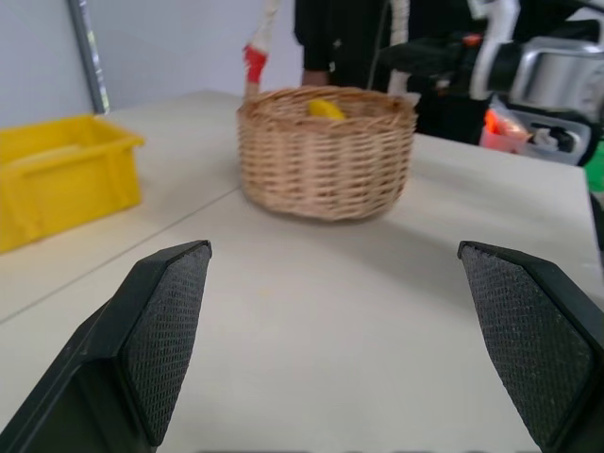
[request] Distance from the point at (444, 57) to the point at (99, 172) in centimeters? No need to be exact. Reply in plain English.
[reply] Around 36 cm.
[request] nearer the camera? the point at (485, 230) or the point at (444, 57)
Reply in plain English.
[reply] That's the point at (444, 57).
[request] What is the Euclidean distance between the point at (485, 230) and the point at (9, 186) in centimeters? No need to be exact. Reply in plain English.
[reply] I'd say 47 cm.
